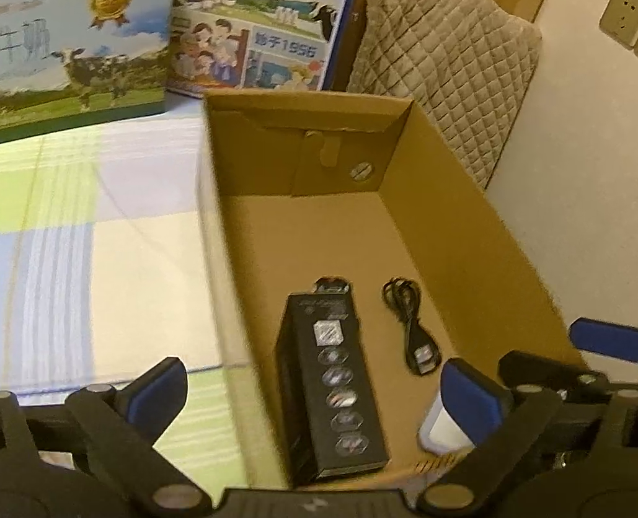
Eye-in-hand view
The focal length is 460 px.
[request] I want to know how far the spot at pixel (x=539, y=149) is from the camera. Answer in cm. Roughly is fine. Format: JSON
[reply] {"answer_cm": 82}
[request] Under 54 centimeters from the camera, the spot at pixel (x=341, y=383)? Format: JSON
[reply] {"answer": true}
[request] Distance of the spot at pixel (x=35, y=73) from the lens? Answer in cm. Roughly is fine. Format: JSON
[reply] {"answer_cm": 41}
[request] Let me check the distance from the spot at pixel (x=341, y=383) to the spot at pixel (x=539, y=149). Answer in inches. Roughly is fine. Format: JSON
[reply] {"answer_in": 29}
